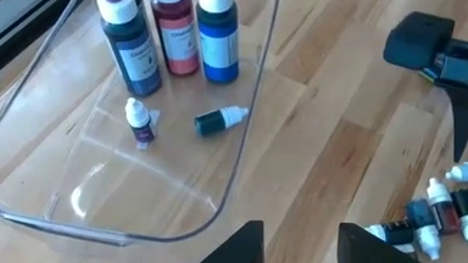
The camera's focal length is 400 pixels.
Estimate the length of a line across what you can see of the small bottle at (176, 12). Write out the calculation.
True size ≈ 3.3 cm
Edge pixels: (154, 15), (191, 11)
Size in the image = √((191 − 154)² + (15 − 11)²) = 37 px
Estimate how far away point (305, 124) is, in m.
0.375
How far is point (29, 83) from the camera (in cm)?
38.6
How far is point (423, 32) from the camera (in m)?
0.295
